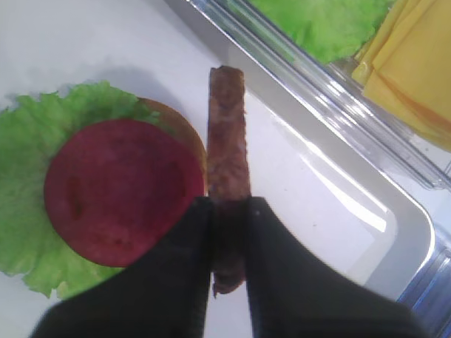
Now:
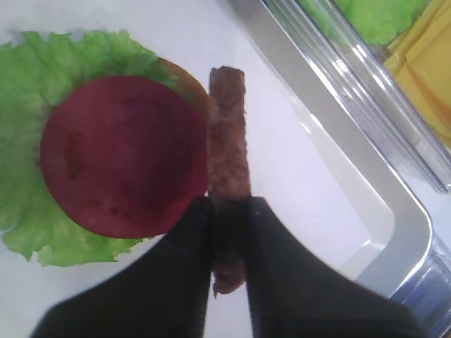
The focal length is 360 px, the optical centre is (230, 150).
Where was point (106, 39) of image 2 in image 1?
[89, 90]
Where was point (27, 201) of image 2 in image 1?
[39, 244]
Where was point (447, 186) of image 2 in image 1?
[433, 182]
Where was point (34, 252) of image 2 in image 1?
[52, 289]
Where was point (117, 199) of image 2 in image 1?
[118, 232]
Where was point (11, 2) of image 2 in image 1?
[7, 71]
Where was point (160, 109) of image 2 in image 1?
[146, 146]
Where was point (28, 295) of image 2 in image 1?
hidden
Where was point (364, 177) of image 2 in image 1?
[357, 182]
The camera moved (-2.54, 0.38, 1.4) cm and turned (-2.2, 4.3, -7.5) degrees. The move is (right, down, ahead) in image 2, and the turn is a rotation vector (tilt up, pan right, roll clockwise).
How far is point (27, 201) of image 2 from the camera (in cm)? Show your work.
Same point in image 1: (39, 244)
Lens distortion: small
Without the rotation = (39, 244) rotated by (2.2, -4.3, 7.5) degrees = (-6, 205)
Shift in x = -6 - 27 = -33 px
Pixels from centre = -6 - 230 = -236 px
Depth = (focal length × move right - pixels from centre × move ahead) / shift = (360 × (-2.54) - (-236) × 1.4) / (-33) = (-914.4 - (-330.4)) / (-33) = -584 / (-33) = 17.7 cm
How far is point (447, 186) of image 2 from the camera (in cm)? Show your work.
Same point in image 1: (433, 182)
Lens distortion: small
Without the rotation = (433, 182) rotated by (2.2, -4.3, 7.5) degrees = (393, 191)
Shift in x = 393 - 447 = -54 px
Pixels from centre = 393 - 230 = 163 px
Depth = (focal length × move right - pixels from centre × move ahead) / shift = (360 × (-2.54) - 163 × 1.4) / (-54) = (-914.4 - 228.2) / (-54) = -1142.6 / (-54) = 21.2 cm
